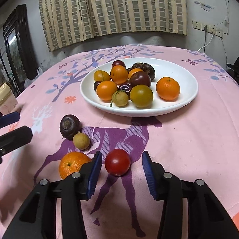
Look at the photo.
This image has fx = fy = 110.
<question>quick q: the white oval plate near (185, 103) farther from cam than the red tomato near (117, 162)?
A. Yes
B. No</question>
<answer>A</answer>
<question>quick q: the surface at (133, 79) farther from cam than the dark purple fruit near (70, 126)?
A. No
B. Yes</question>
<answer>B</answer>
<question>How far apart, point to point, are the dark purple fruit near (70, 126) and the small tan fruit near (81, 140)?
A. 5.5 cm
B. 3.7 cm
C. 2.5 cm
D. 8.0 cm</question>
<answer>B</answer>
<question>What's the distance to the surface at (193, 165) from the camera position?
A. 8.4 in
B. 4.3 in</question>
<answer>B</answer>
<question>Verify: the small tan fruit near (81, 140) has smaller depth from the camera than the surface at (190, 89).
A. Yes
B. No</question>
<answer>A</answer>
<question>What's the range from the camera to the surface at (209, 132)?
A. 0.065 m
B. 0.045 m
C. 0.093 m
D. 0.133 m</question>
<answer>D</answer>
